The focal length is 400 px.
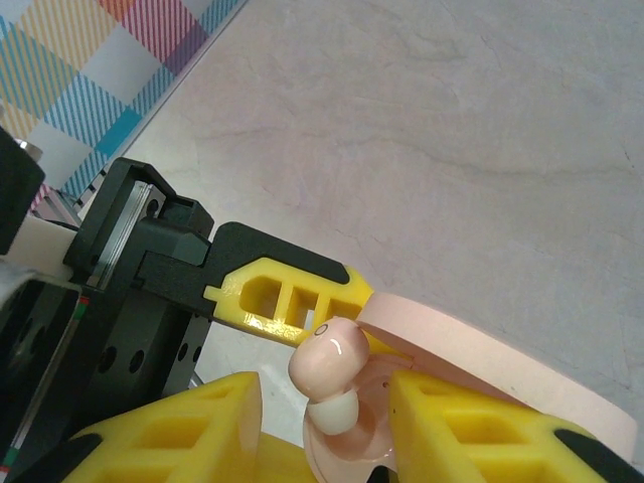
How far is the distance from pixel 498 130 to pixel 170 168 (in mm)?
412

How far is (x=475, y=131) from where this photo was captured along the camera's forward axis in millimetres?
408

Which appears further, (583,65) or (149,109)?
(149,109)

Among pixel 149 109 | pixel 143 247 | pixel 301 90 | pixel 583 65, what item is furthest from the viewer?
pixel 149 109

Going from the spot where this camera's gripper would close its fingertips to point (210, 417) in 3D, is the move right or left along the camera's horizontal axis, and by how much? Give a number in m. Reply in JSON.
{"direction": "left", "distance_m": 0.020}

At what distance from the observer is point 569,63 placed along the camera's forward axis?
1.285 ft

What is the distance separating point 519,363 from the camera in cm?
7.0

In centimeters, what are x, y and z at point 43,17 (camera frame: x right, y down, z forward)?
(-33.6, -27.7, 48.2)

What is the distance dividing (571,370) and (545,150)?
0.667 ft

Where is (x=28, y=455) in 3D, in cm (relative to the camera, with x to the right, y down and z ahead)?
(-6.4, 4.7, 8.7)

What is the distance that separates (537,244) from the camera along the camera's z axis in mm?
361

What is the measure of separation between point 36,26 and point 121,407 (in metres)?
0.565

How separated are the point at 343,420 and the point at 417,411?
0.104 feet

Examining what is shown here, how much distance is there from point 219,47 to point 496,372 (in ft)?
2.002

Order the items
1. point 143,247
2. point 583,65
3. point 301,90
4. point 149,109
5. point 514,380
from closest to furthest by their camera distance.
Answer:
point 514,380 < point 143,247 < point 583,65 < point 301,90 < point 149,109

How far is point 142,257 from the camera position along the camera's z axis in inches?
4.03

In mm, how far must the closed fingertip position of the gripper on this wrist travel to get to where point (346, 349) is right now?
11

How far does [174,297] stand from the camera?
102 mm

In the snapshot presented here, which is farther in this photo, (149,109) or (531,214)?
(149,109)

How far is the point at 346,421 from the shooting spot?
3.80 inches

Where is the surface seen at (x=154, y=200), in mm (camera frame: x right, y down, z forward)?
(-49, -13, 119)

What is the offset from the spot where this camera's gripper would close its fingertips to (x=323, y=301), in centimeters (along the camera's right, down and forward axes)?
(0.0, -1.9, 1.8)

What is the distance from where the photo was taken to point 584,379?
0.324 m

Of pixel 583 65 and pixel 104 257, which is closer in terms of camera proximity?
pixel 104 257

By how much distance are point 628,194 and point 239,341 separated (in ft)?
1.323

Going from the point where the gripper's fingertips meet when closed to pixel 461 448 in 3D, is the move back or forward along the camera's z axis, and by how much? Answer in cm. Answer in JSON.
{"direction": "back", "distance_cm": 3.5}

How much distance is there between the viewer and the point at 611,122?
0.365m
